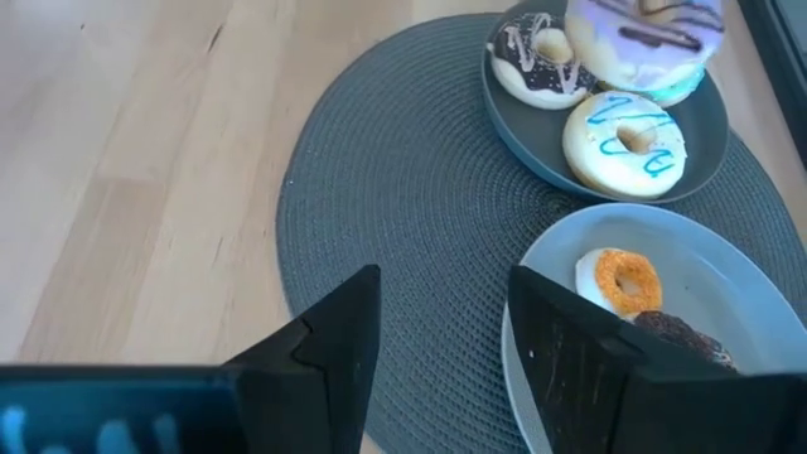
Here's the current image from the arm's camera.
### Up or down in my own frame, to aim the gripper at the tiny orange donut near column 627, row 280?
Move down.

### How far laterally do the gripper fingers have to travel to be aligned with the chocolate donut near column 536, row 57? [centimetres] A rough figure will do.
Looks like 8 centimetres to the right.

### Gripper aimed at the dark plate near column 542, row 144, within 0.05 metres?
no

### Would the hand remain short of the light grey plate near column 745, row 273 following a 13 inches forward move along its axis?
no

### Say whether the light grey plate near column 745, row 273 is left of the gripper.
no

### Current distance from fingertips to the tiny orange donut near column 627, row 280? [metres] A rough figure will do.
Distance is 0.18 metres.

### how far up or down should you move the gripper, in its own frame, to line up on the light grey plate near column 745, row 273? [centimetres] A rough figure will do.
Move 6 centimetres down.

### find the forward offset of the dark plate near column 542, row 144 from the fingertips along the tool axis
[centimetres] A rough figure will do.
20 centimetres more.

